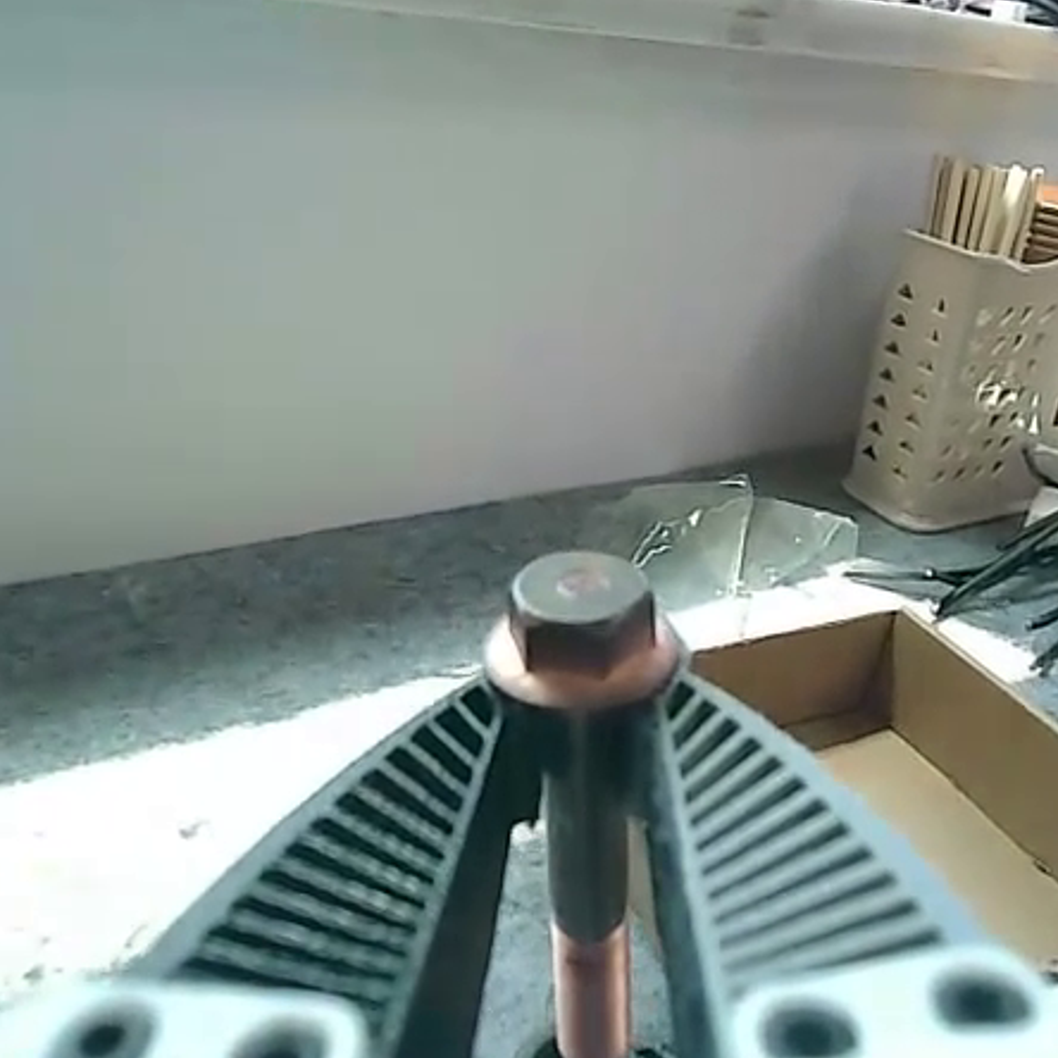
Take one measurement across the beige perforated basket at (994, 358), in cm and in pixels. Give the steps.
Physical span: about 15.7 cm
Opposite edges: (936, 530), (1024, 265)
Apparent span = sqrt((1024 - 936)^2 + (530 - 265)^2) = 279 px
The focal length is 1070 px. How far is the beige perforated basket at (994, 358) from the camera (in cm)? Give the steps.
Depth = focal length * physical span / apparent span = 1070 * 15.7 / 279 = 60.2 cm
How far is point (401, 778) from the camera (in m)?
0.11
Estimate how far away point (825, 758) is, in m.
0.43
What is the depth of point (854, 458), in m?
0.66
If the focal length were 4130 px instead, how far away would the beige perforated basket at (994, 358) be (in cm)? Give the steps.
Depth = focal length * physical span / apparent span = 4130 * 15.7 / 279 = 232.4 cm
